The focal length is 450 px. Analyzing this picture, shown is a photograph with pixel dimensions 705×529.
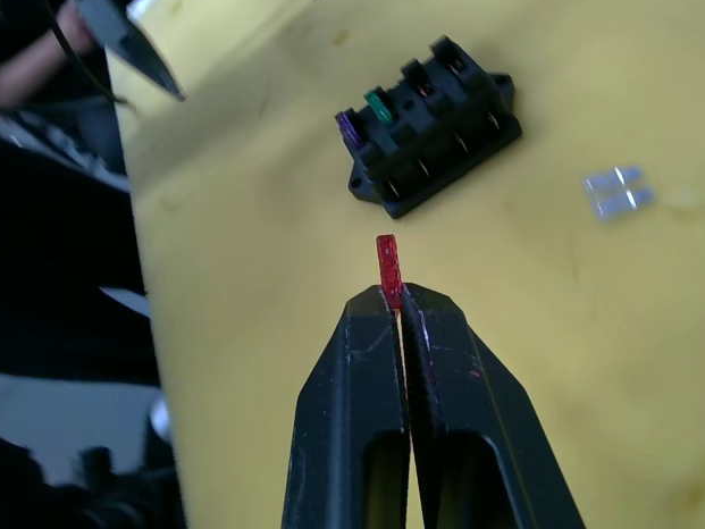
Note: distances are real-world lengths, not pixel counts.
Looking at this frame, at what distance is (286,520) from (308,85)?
260mm

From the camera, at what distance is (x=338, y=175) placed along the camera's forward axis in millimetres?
223

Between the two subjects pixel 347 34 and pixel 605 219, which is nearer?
pixel 605 219

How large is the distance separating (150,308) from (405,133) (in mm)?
184

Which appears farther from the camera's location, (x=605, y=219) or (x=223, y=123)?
(x=223, y=123)

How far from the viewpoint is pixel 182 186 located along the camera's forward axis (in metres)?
0.30

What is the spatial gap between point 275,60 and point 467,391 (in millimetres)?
298

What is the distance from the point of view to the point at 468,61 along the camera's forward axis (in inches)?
6.81

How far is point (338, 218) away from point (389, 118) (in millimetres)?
53

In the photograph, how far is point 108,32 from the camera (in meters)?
0.21

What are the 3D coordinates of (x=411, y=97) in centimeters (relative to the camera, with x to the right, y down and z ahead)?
(2.4, -6.9, 18.3)

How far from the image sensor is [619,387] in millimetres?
126

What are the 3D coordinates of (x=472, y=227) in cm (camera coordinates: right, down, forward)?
(4.8, -1.5, 17.7)

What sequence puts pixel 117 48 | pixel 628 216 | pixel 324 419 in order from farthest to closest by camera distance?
pixel 117 48
pixel 628 216
pixel 324 419

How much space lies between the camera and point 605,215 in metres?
0.15

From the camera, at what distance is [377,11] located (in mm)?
268

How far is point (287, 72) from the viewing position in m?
0.29

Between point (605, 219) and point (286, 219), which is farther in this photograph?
point (286, 219)

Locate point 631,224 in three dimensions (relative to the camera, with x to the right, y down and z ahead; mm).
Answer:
(91, -13, 143)

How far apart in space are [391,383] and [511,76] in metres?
0.18

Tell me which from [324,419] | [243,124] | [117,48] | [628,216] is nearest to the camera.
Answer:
[324,419]

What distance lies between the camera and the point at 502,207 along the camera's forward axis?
0.17 metres

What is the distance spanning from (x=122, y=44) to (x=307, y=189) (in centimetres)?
10.9
